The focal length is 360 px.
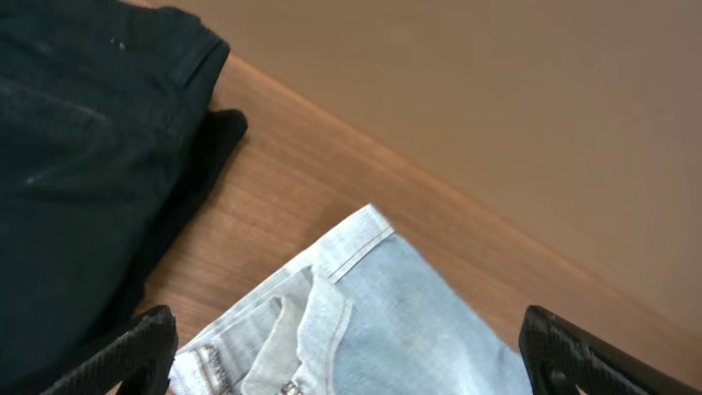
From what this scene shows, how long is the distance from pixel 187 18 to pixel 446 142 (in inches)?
10.29

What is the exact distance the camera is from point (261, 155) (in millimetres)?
311

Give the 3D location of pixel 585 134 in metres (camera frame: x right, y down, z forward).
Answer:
(0.221, -0.060, 0.333)

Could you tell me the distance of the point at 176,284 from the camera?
219mm

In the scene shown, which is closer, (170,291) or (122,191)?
(122,191)

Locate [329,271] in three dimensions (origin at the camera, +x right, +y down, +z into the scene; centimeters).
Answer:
(-1.7, 5.7, 27.7)

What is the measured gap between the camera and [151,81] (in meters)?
0.22

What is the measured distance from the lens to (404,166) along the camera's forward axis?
1.316 feet

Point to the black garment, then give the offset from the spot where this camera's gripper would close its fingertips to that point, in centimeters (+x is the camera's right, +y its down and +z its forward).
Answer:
[76, 133], offset (-15.1, -7.0, 9.9)

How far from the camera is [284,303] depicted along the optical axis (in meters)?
0.25

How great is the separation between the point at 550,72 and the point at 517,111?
0.04 meters

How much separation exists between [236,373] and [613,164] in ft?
1.25

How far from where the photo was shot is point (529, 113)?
1.090ft

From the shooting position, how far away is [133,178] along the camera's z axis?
0.19 m

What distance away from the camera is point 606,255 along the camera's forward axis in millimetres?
438

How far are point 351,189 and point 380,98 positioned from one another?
9.9 cm

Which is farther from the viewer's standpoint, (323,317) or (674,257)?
(674,257)

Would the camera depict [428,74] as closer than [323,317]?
No
